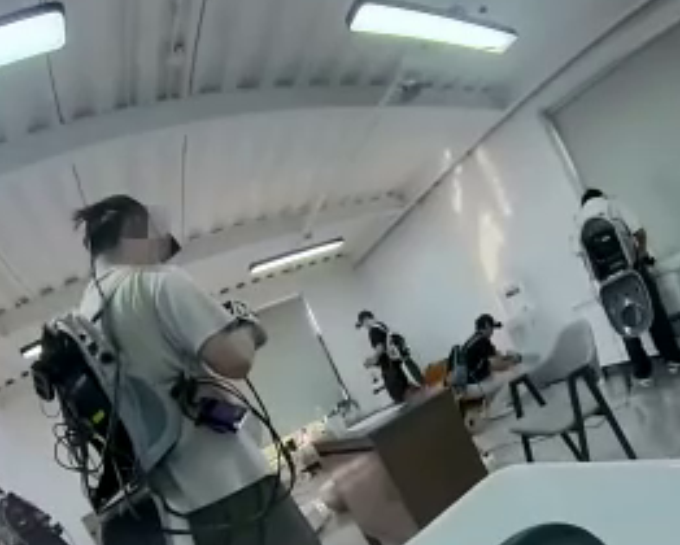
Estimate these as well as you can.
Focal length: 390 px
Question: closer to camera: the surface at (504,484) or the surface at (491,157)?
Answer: The surface at (504,484) is in front.

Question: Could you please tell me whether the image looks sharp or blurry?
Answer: Somewhat blurry and grainy

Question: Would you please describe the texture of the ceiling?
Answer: The ceiling is ridged, with parallel corrugated lines running across it.

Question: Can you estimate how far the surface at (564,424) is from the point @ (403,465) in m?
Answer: That's roughly 0.71 m.

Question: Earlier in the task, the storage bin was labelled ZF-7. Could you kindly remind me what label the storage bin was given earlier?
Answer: The storage bin was labelled ZF-7.

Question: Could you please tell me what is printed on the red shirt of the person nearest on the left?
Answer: That shirt is white or pale, not red.

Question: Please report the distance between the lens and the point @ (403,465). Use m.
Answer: It's 1.47 m away.

